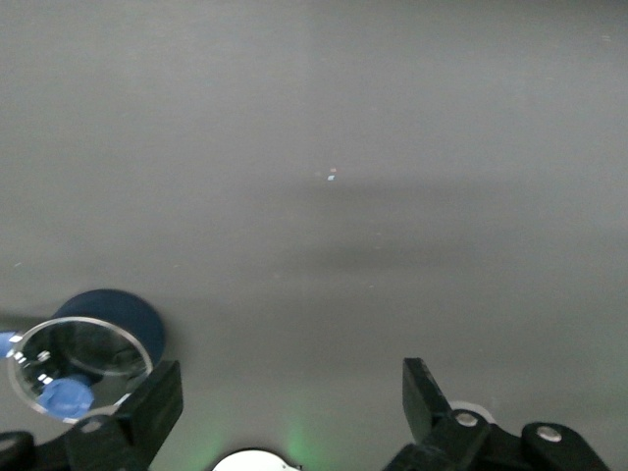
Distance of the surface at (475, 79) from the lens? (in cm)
49.9

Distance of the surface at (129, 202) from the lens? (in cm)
51.1

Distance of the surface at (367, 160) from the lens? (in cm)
52.3

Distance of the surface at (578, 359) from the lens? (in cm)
69.7

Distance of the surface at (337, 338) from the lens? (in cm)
62.5

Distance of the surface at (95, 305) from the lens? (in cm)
52.1

